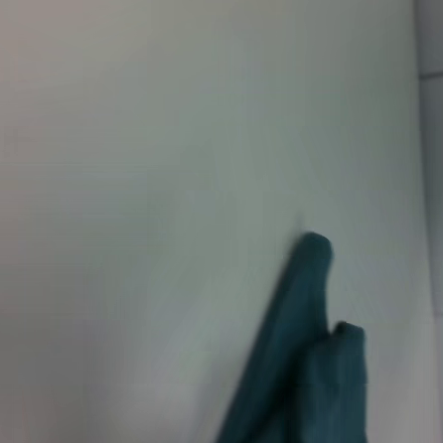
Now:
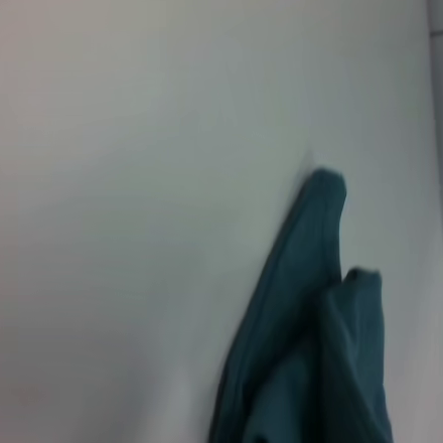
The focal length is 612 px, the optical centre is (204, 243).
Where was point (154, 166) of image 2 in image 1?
[160, 258]
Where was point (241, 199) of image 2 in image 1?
[235, 273]
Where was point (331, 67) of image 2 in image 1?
[321, 134]
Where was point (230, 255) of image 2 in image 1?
[224, 326]
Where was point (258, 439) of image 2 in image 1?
out of view
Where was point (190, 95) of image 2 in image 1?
[193, 188]
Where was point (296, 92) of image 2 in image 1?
[288, 164]
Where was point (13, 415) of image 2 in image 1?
out of view
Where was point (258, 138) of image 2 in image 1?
[252, 213]
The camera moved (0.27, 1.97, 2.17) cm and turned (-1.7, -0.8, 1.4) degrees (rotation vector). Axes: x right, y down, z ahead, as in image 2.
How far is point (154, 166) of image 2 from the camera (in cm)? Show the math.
In image 1: (160, 258)
Lens distortion: small
Corrected for the turn = (160, 258) rotated by (1.7, 0.8, -1.4) degrees = (169, 241)
Disparity in y = 241 - 166 = 75 px
Pixels from centre = 241 - 243 = -2 px
Depth = (focal length · move down - pixels from centre · move ahead) / disparity = (612 · 1.97 - (-2) · 2.17) / 75 = (1205.64 - (-4.34)) / 75 = 1209.98 / 75 = 16.1 cm
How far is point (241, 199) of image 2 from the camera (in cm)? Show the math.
In image 1: (235, 273)
Lens distortion: small
Corrected for the turn = (235, 273) rotated by (1.7, 0.8, -1.4) degrees = (244, 254)
Disparity in y = 254 - 199 = 55 px
Pixels from centre = 254 - 243 = 11 px
Depth = (focal length · move down - pixels from centre · move ahead) / disparity = (612 · 1.97 - 11 · 2.17) / 55 = (1205.64 - 23.87) / 55 = 1181.77 / 55 = 21.5 cm
